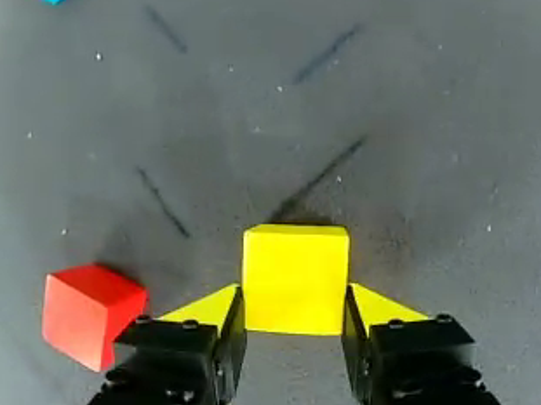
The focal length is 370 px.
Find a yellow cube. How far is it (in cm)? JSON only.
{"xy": [293, 265], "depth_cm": 9.9}
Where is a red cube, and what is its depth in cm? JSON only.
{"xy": [93, 303], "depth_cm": 10.4}
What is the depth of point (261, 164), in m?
0.136
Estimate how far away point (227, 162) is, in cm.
13.7
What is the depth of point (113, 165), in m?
0.140
